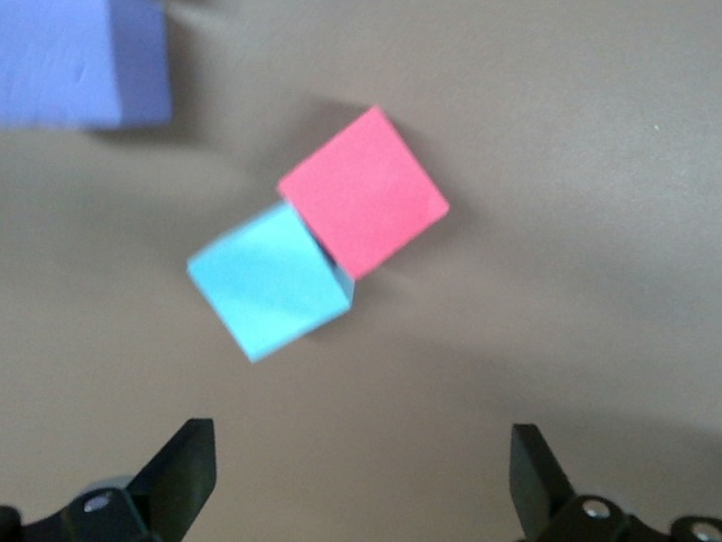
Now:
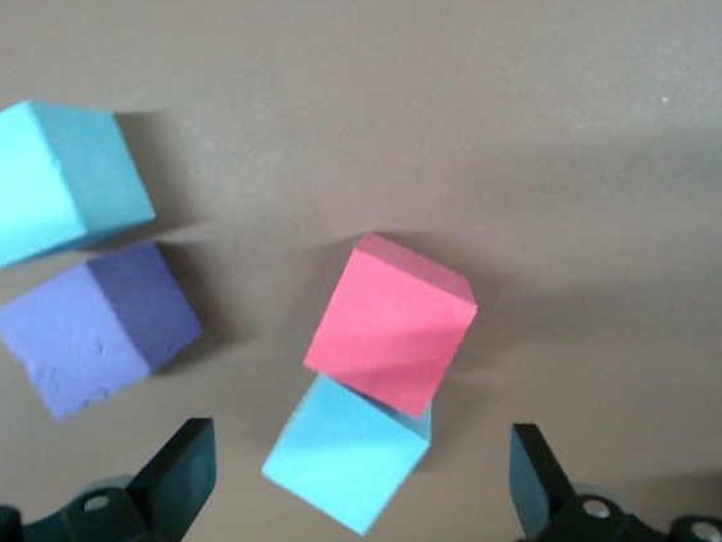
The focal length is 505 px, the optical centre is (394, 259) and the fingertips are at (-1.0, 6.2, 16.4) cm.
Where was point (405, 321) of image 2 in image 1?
[385, 190]
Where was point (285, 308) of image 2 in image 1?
[261, 137]
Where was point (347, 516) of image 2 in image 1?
[246, 337]
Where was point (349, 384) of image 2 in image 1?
[309, 220]
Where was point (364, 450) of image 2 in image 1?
[289, 286]
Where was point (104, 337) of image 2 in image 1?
[88, 67]
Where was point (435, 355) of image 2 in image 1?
[396, 231]
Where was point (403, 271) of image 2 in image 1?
[405, 147]
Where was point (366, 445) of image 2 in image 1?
[294, 282]
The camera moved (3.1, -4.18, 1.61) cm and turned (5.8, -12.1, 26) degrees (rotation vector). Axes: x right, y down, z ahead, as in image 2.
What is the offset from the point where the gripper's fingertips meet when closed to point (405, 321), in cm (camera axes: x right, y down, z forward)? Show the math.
Match in image 1: (385, 190)
Lens distortion: small
Corrected for the turn = (385, 190) rotated by (-5.8, 12.1, -26) degrees = (471, 226)
Parallax in y = 226 − 321 = -95 px
Pixels from centre = 226 − 259 = -33 px
Depth = (focal length × move down − pixels from centre × move ahead) / parallax = (505 × (-4.18) − (-33) × 1.61) / (-95) = (-2110.9 − (-53.13)) / (-95) = -2057.77 / (-95) = 21.7 cm
Right of the camera = (x − centre x) × depth / focal length = (405 − 394) × 21.7 / 505 = 0.5 cm
Down from the camera = (y − centre y) × depth / focal length = (321 − 259) × 21.7 / 505 = 2.7 cm
Offset = (right, down, depth) − fingertips = (0.5, 2.7, 21.7) − (-1.0, 6.2, 16.4) = (1.5, -3.5, 5.3) cm
Would closing now pinch that exact spot? no
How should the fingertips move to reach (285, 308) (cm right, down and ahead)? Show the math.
Match in image 1: (261, 137)
Lens distortion: small
Corrected for the turn = (261, 137) rotated by (-5.8, 12.1, -26) degrees = (342, 236)
Parallax in y = 236 − 308 = -72 px
Pixels from centre = 236 − 259 = -23 px
Depth = (focal length × move down − pixels from centre × move ahead) / parallax = (505 × (-4.18) − (-23) × 1.61) / (-72) = (-2110.9 − (-37.03)) / (-72) = -2073.87 / (-72) = 28.8 cm
Right of the camera = (x − centre x) × depth / focal length = (285 − 394) × 28.8 / 505 = -6.2 cm
Down from the camera = (y − centre y) × depth / focal length = (308 − 259) × 28.8 / 505 = 2.8 cm
Offset = (right, down, depth) − fingertips = (-6.2, 2.8, 28.8) − (-1.0, 6.2, 16.4) = (-5.2, -3.4, 12.4) cm
Would closing now pinch that exact spot? no
